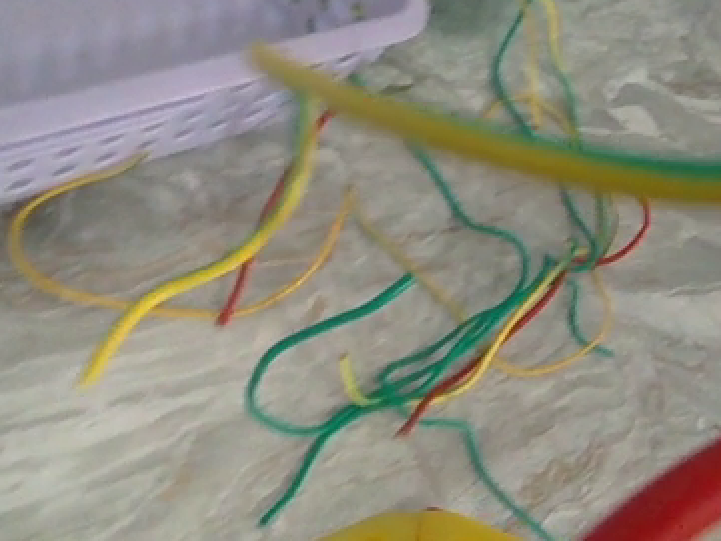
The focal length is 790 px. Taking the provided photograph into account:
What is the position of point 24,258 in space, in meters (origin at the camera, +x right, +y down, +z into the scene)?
(-0.115, -0.004, 0.275)

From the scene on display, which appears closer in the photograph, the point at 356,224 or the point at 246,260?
the point at 246,260

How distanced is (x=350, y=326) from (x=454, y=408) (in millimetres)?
55

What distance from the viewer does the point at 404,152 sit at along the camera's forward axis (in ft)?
1.176

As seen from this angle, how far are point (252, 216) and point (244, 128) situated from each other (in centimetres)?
3.6

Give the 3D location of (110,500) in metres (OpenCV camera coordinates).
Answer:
(-0.081, 0.075, 0.261)

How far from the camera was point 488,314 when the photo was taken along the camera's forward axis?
0.343 m

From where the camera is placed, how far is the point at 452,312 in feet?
1.115

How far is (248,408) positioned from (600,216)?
210 mm

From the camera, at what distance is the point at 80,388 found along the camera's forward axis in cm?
26.9

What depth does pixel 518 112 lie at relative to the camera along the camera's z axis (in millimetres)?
397

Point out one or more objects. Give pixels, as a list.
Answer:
- yellow-green cable (656, 172)

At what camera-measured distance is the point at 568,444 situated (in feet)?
1.119

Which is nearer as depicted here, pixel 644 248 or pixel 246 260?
pixel 246 260

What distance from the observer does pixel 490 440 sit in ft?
1.070

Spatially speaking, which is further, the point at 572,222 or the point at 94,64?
the point at 572,222

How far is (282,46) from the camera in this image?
0.812ft

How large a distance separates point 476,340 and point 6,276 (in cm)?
18.4
